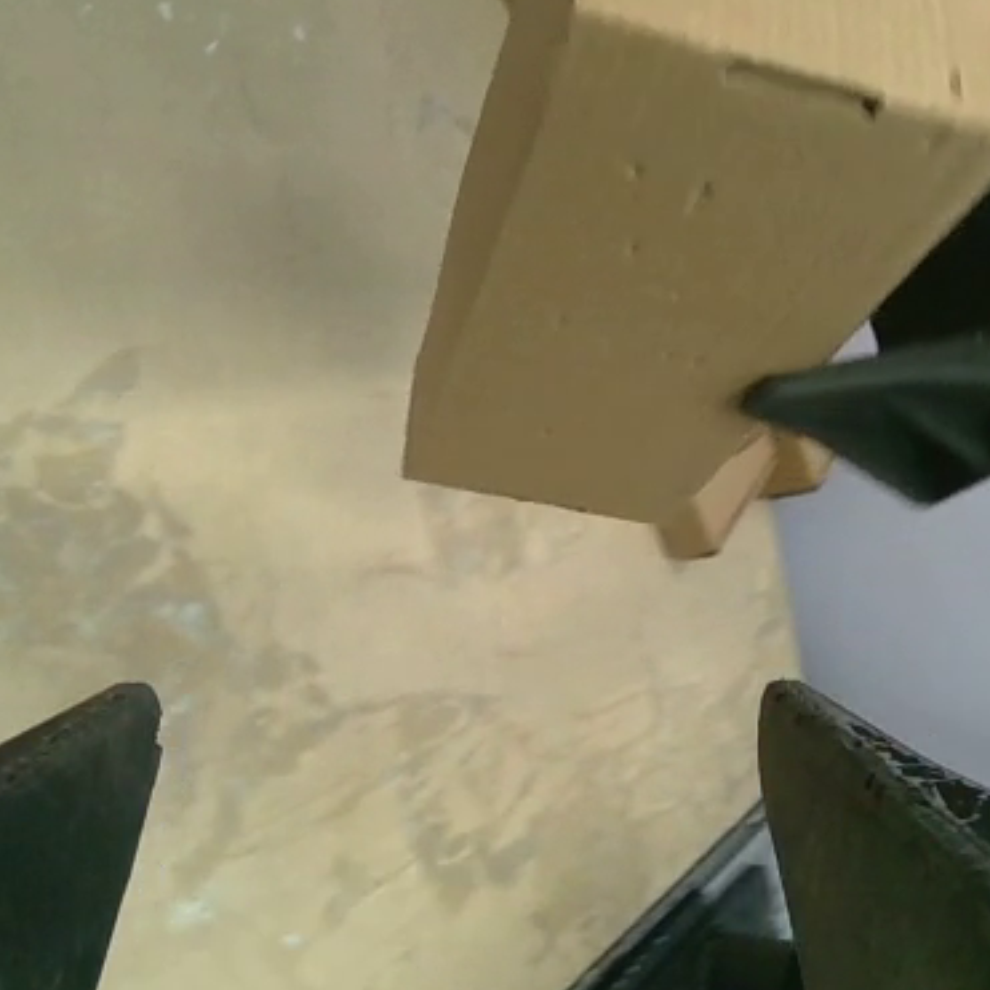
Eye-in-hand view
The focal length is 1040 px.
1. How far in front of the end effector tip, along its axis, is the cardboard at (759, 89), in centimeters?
10.4 cm
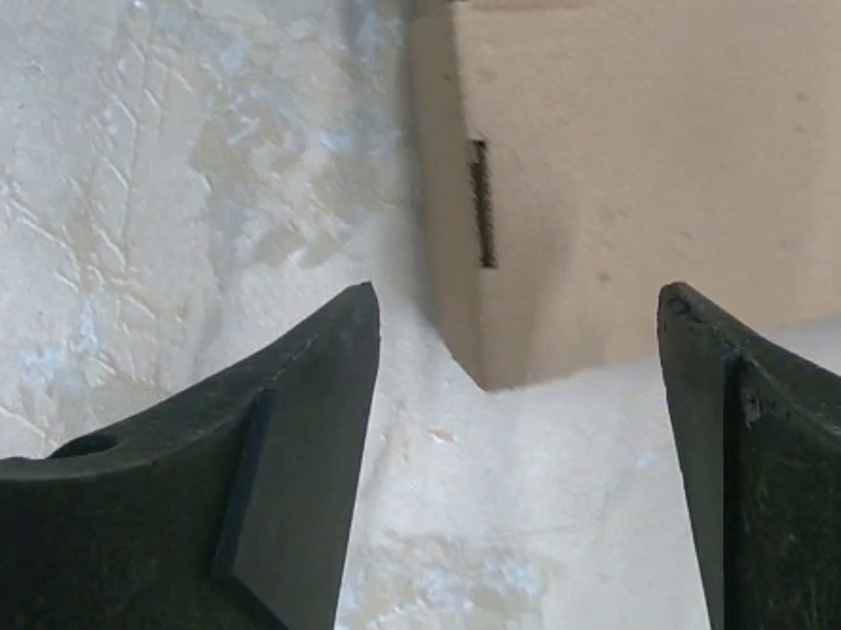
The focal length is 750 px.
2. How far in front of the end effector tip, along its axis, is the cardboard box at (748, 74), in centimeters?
6.2 cm
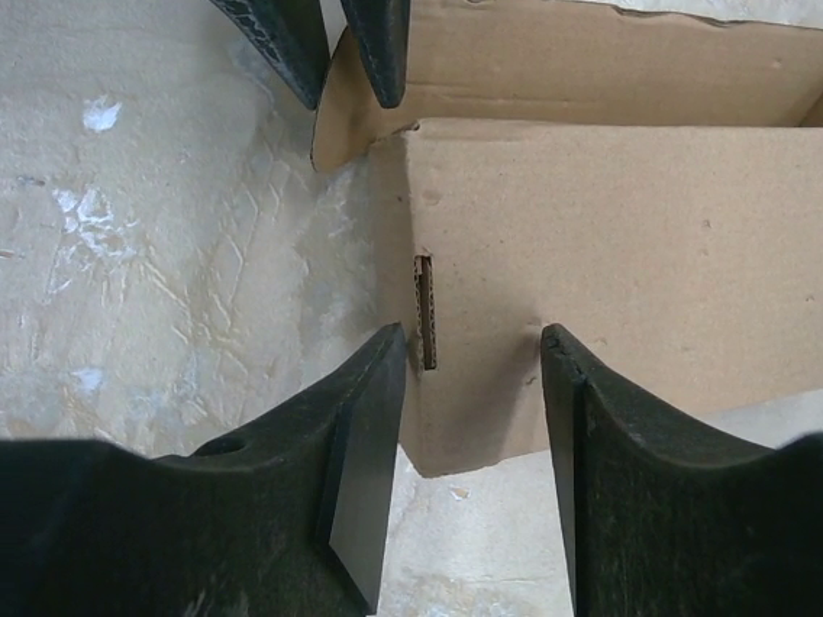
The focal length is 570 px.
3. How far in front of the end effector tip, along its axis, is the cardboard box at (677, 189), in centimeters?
4.1 cm
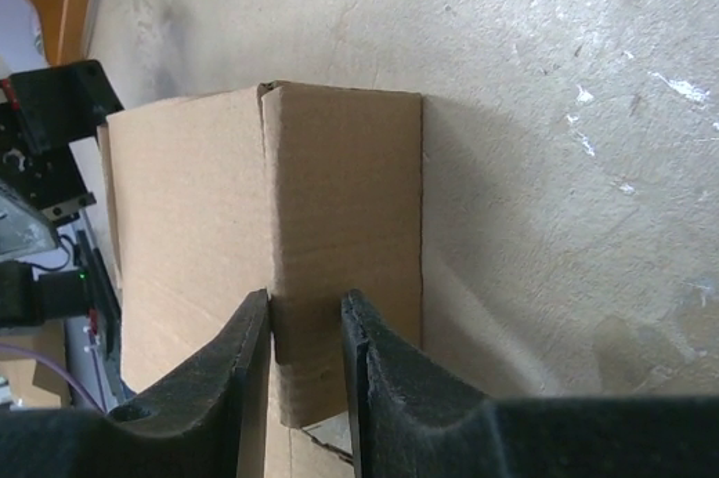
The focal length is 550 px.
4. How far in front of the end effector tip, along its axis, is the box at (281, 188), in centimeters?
1.2 cm
